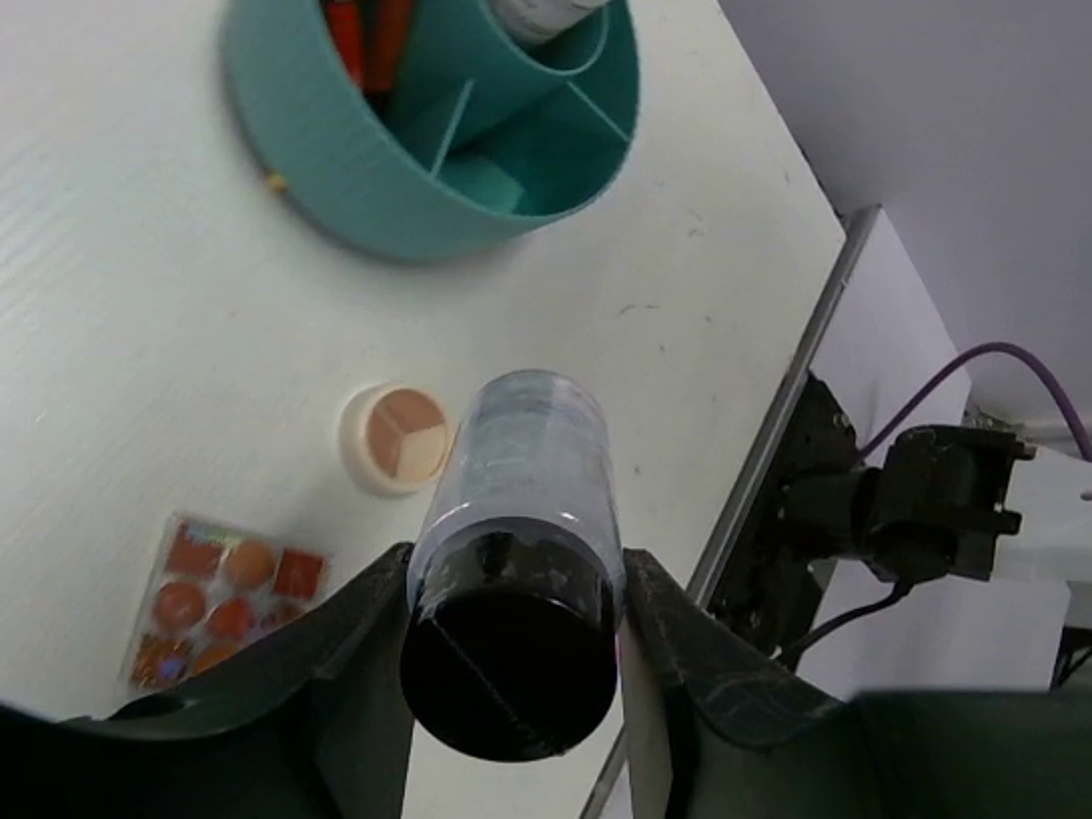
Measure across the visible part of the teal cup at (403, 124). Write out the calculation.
True span ≈ 15.5 cm
Edge pixels: (241, 124), (634, 124)
Apparent span = 634 - 241 = 393 px
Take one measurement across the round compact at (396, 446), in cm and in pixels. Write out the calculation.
True span ≈ 4.6 cm
Edge pixels: (382, 387), (408, 492)
Apparent span = sqrt((408 - 382)^2 + (492 - 387)^2) = 108 px
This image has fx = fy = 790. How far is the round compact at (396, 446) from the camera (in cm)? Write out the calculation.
Distance = focal length * true span / apparent span = 790 * 4.6 / 108 = 33.6 cm
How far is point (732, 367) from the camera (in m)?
0.52
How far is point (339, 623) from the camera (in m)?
0.10
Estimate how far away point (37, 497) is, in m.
0.27
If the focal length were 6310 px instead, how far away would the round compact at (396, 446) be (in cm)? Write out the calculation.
Distance = focal length * true span / apparent span = 6310 * 4.6 / 108 = 268.8 cm
